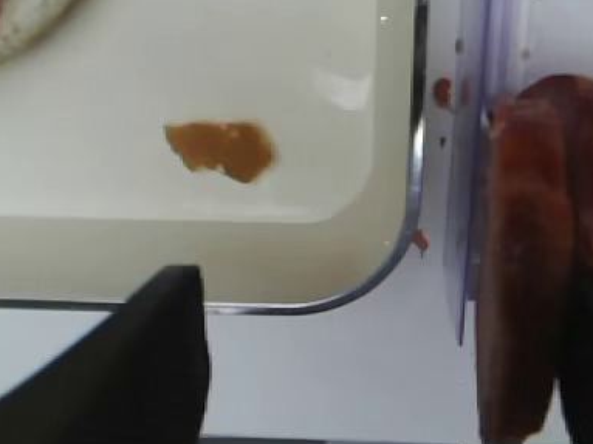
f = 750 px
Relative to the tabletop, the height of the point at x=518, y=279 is 3 inches.
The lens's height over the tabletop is 7 inches.
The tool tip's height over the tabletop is 3 inches.
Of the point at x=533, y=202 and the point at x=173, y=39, the point at x=533, y=202 is higher.
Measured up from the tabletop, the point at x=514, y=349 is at 3 inches.
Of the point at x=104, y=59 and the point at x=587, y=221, the point at x=104, y=59 is lower.
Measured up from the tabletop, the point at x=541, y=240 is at 3 inches.
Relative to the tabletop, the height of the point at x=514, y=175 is 2 inches.
